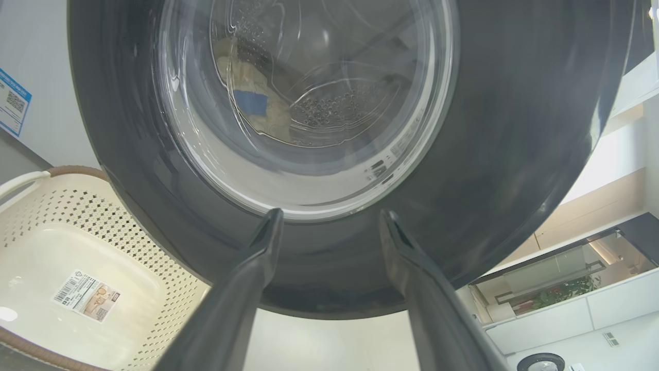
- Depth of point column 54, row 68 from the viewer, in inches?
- ~11.3in.
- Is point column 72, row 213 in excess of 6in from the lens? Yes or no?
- Yes.
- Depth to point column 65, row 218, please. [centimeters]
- ~37.8cm.
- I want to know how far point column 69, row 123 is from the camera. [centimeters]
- ~32.9cm.
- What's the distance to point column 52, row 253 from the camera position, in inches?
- ~14.7in.
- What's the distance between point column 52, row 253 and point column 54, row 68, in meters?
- ~0.285m.
